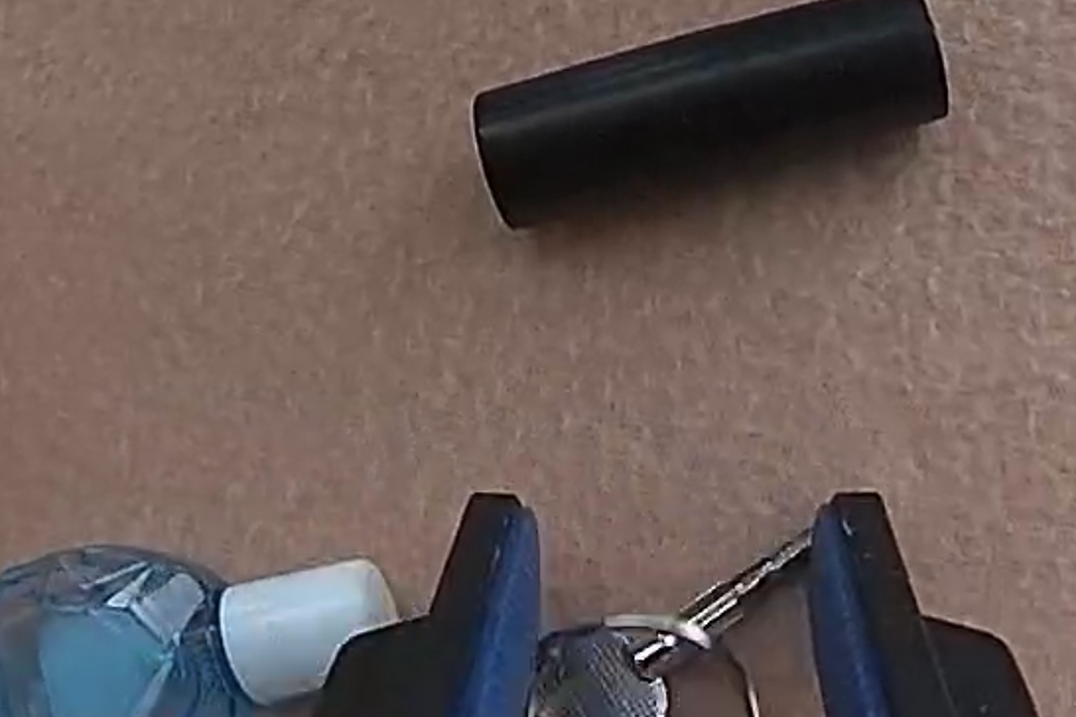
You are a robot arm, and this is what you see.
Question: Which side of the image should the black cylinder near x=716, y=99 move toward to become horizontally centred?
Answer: left

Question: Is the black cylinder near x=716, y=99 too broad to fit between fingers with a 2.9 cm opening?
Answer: No.

